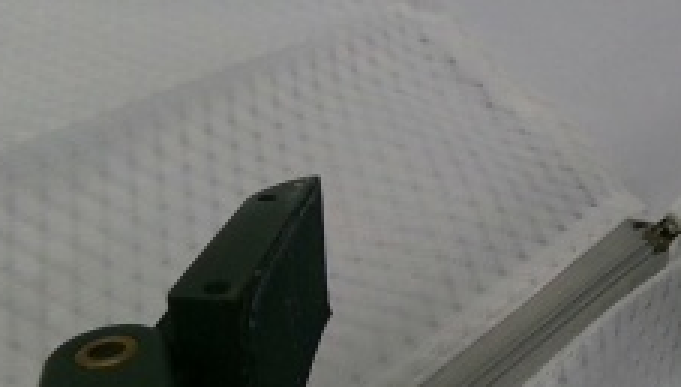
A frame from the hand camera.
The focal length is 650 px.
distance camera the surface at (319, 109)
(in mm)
~197 mm
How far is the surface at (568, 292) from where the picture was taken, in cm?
~17.0 cm
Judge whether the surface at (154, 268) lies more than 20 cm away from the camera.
nope
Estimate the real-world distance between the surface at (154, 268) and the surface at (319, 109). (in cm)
~6.6 cm
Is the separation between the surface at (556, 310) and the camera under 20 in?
yep
